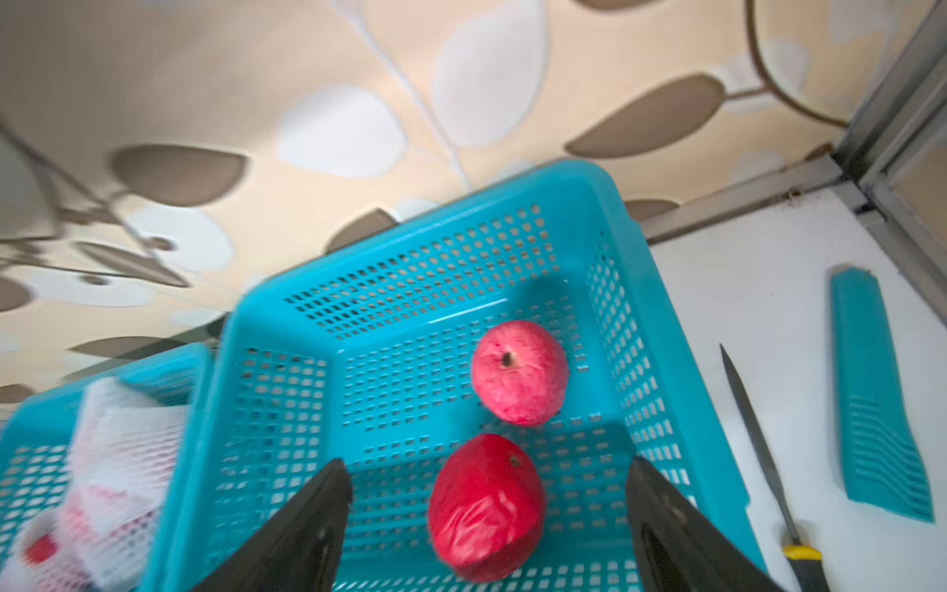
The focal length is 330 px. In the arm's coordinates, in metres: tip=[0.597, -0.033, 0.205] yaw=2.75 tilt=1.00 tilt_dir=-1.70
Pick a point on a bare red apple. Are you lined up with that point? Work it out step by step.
Bare red apple: at (518, 366)
Where the gripper would land, going straight down: (571, 479)
Offset right in the picture ≈ -0.017 m
Offset up in the picture ≈ 0.061 m
Picture right, in the arm's axes = (cos(yaw), sin(yaw)) = (cos(2.75), sin(2.75)) = (-0.924, 0.382)
Picture up, in the arm's axes = (-sin(yaw), cos(yaw)) = (-0.382, -0.924)
Move = offset right × picture right + offset up × picture up = -0.017 × (-0.924, 0.382) + 0.061 × (-0.382, -0.924) = (-0.008, -0.063) m
Target = tip + move = (0.597, -0.033) + (-0.008, -0.063) = (0.589, -0.096) m
Length of the move = √((-0.008)² + (-0.063)²) = 0.064 m
Lined up (within 0.02 m)? 0.064 ≥ 0.02, so no
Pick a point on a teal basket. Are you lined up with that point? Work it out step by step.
Teal basket: at (343, 373)
Where the gripper would land, going straight down: (571, 479)
Offset right in the picture ≈ -0.234 m
Offset up in the picture ≈ 0.094 m
Picture right, in the arm's axes = (cos(yaw), sin(yaw)) = (cos(2.75), sin(2.75)) = (-0.924, 0.382)
Picture up, in the arm's axes = (-sin(yaw), cos(yaw)) = (-0.382, -0.924)
Move = offset right × picture right + offset up × picture up = -0.234 × (-0.924, 0.382) + 0.094 × (-0.382, -0.924) = (0.180, -0.176) m
Target = tip + move = (0.597, -0.033) + (0.180, -0.176) = (0.777, -0.209) m
Length of the move = √(0.180² + (-0.176)²) = 0.252 m
Lined up (within 0.02 m)? 0.252 ≥ 0.02, so no
